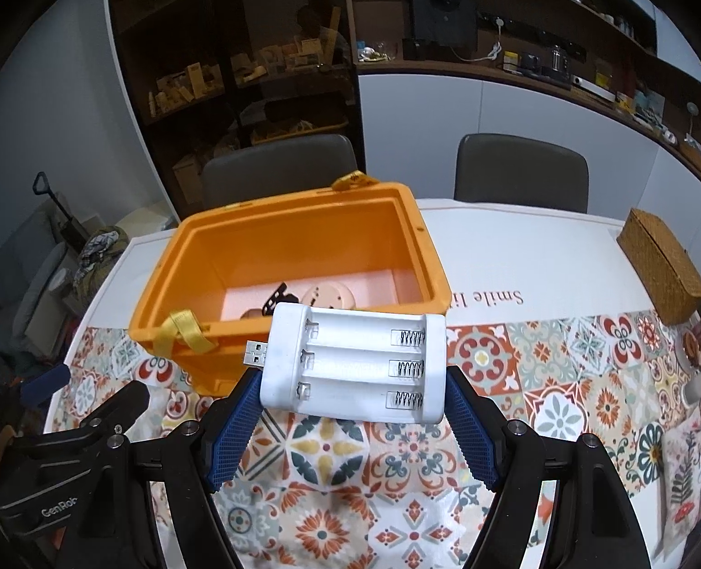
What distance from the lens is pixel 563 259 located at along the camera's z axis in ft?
1.336

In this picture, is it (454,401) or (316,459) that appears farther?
(316,459)

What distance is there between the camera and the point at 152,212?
1.256 m

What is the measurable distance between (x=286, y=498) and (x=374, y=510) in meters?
0.092

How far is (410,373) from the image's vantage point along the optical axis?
4.29 inches

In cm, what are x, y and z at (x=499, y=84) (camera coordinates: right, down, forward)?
(47.1, -65.2, 63.9)

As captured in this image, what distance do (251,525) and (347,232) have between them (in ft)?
1.200

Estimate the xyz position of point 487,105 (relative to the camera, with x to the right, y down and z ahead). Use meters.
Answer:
(0.442, -0.592, 0.701)

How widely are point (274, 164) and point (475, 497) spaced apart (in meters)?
0.685

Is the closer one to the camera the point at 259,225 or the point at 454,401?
the point at 454,401

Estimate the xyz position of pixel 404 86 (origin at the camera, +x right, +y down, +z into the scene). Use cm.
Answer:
(15.9, -59.5, 67.9)

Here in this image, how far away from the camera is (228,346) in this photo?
22.0cm

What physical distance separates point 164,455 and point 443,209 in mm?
557

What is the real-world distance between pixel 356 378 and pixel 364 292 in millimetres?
277

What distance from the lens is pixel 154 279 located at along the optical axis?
25.2 cm

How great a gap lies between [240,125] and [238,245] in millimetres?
750

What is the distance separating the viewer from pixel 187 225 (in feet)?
1.050

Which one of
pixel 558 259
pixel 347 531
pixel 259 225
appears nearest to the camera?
pixel 347 531

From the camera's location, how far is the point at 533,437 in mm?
60

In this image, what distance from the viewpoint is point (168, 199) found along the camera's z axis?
3.304 feet

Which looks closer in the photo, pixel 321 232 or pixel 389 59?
pixel 321 232

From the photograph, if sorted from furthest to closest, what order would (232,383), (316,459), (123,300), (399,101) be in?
1. (399,101)
2. (123,300)
3. (232,383)
4. (316,459)

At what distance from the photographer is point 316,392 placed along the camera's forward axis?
10.7 cm
